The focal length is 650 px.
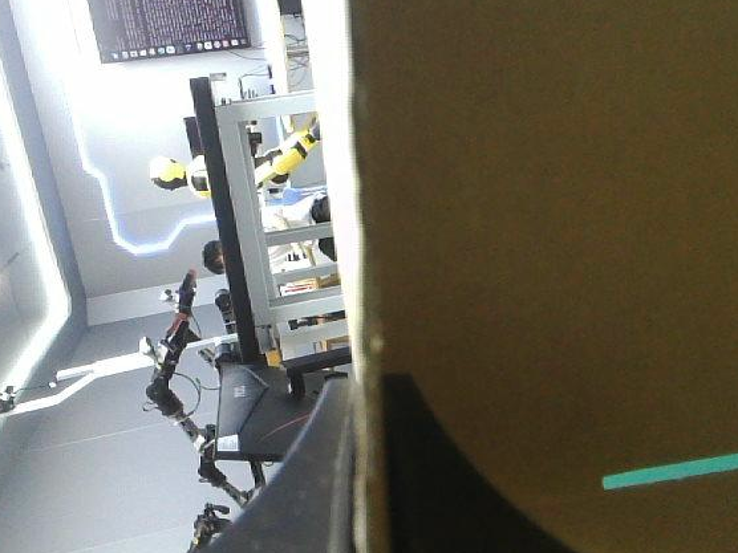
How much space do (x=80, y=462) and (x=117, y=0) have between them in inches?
125.56

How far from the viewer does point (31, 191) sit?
179.47 inches

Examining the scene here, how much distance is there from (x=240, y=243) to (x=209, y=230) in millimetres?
4008

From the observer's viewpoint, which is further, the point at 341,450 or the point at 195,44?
the point at 195,44

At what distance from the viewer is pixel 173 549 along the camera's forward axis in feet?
11.288

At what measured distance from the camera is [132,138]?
194.14 inches

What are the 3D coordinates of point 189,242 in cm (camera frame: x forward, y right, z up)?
(521.9, -143.3, 27.7)

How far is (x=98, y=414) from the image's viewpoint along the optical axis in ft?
14.122

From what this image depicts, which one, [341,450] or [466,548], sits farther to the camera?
[341,450]

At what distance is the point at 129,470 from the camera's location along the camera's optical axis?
12.795ft

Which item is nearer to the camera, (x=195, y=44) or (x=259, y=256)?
(x=259, y=256)

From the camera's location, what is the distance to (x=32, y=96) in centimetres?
467.5

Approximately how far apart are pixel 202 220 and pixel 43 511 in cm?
237.4

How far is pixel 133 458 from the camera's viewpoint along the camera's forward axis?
13.076 ft

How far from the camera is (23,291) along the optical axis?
4.427m

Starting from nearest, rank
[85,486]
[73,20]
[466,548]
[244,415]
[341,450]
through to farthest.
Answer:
[466,548] < [341,450] < [244,415] < [85,486] < [73,20]

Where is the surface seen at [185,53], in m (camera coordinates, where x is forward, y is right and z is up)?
(4.899, -1.384, 1.684)

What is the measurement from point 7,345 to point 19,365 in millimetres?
180

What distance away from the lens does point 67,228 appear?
4.960 metres

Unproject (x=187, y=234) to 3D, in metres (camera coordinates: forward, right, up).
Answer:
(5.201, -1.439, 0.339)

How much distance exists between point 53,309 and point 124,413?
40.62 inches

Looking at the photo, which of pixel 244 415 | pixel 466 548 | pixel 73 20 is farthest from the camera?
pixel 73 20

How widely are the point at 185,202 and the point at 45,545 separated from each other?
260.2 cm
